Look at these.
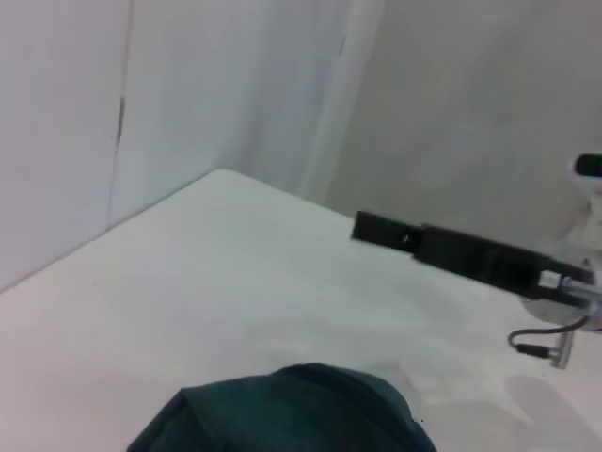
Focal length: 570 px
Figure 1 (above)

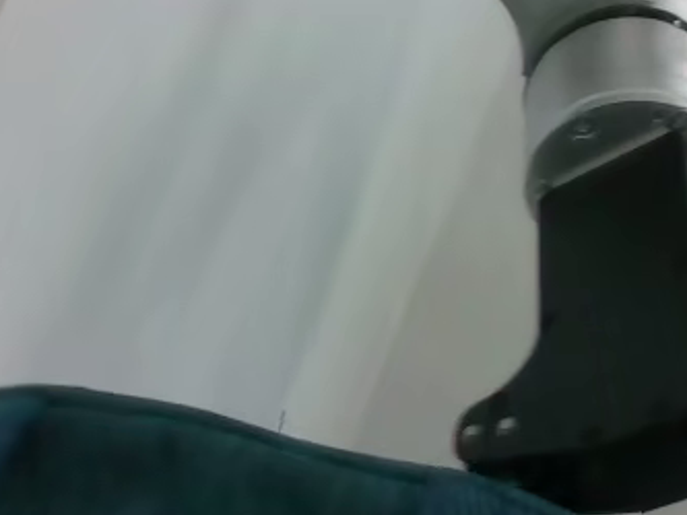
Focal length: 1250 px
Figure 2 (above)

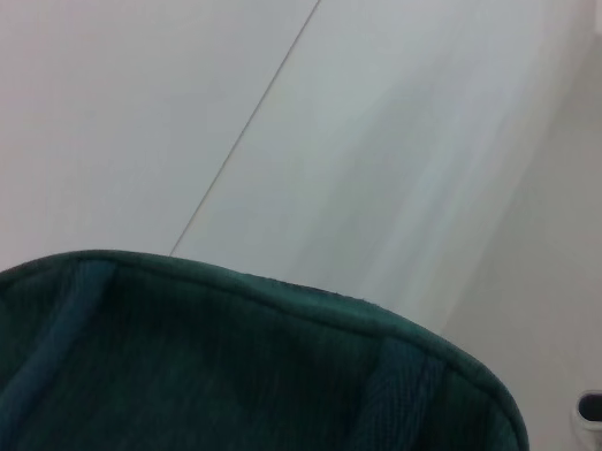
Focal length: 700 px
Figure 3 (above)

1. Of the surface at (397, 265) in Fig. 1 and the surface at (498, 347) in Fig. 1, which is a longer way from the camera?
surface at (397, 265) in Fig. 1
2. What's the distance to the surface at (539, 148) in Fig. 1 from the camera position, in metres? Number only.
1.516
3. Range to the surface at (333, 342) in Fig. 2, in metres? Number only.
1.422
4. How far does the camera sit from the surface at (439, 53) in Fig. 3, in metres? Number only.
1.012
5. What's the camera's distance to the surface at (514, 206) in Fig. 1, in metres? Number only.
1.594
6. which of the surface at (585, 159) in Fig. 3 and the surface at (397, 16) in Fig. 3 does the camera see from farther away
surface at (585, 159) in Fig. 3
